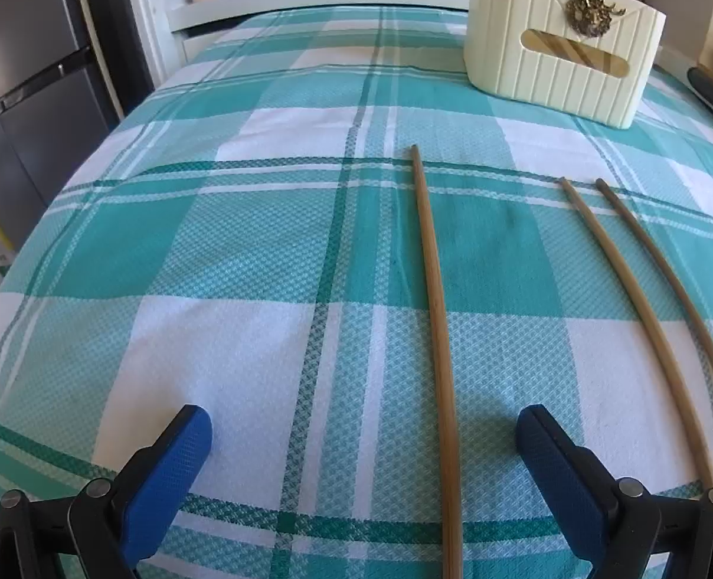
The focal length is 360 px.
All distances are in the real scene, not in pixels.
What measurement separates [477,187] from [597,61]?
183 millimetres

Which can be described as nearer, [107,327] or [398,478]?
[398,478]

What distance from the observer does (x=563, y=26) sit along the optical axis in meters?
0.187

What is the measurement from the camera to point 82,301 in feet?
0.467

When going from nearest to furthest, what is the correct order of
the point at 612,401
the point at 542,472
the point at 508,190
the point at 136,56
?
the point at 542,472, the point at 612,401, the point at 508,190, the point at 136,56

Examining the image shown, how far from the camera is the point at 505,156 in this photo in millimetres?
198

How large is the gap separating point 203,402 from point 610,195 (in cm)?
23.4

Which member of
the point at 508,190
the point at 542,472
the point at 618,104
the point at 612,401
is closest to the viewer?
the point at 542,472

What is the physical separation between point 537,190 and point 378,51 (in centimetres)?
26.2

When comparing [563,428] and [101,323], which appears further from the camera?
[101,323]

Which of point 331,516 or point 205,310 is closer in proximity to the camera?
point 331,516

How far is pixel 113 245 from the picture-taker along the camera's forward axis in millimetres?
164

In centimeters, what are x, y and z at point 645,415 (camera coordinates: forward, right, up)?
(10.1, 11.1, -4.7)

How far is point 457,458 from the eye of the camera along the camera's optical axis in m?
0.099

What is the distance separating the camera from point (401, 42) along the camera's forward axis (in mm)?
356

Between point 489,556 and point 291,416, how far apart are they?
0.251ft

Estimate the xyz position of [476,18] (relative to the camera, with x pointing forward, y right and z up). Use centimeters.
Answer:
(22.7, 9.7, 22.5)

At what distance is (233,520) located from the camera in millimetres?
89

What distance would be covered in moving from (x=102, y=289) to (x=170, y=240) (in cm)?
4.2

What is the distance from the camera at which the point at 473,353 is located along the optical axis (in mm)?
122

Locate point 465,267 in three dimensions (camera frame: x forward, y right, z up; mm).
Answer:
(145, 45, 9)

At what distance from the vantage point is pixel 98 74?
0.524 metres

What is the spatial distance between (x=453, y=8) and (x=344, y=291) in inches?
25.49
